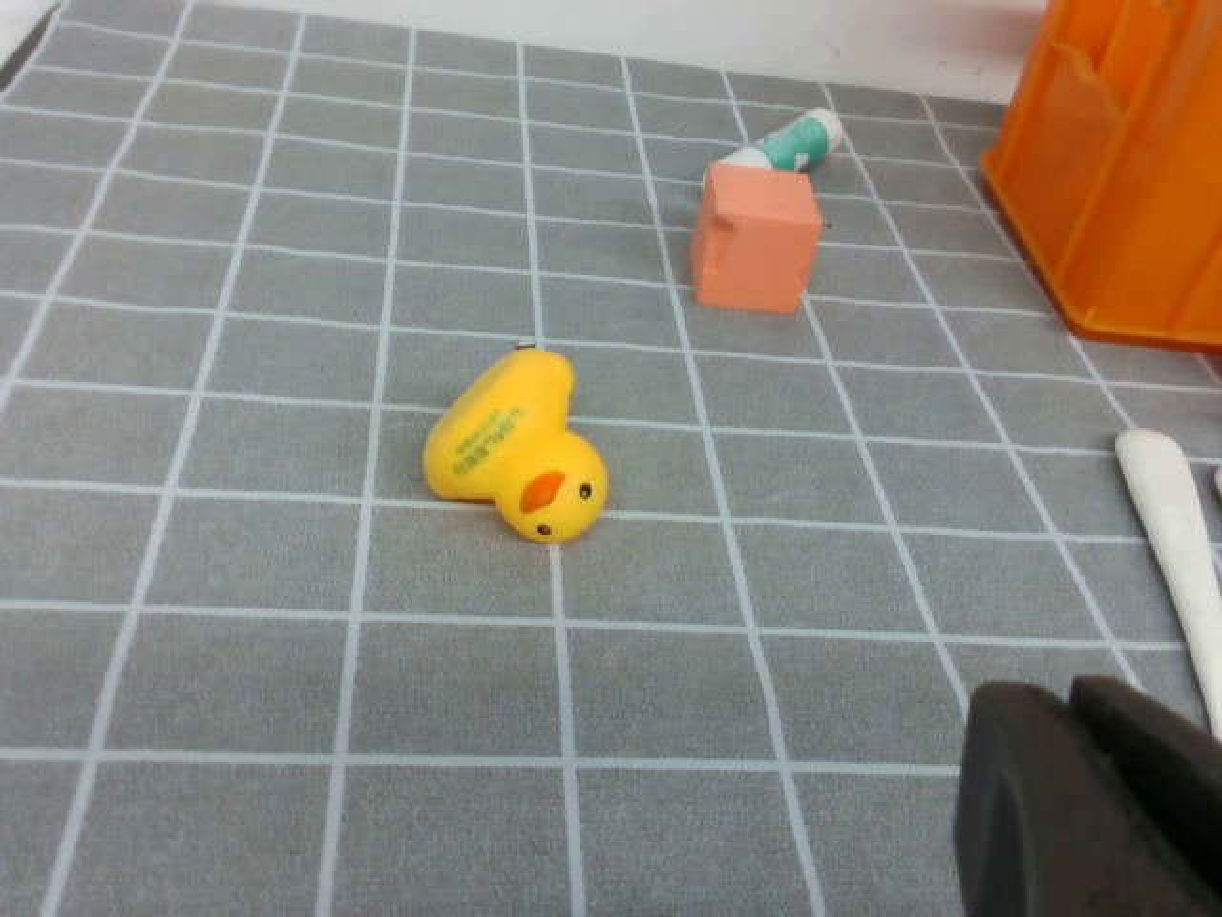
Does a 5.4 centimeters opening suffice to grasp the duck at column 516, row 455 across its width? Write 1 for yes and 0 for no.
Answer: 1
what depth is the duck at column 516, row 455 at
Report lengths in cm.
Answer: Approx. 27.4 centimeters.
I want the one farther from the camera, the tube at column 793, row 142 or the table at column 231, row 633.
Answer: The tube.
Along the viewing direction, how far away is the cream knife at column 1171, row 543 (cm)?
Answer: Approx. 32.8 centimeters.
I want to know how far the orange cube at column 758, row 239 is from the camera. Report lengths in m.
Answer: Approx. 0.375 meters.
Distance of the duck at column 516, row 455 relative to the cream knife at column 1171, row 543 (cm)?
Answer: Approx. 19.1 centimeters.
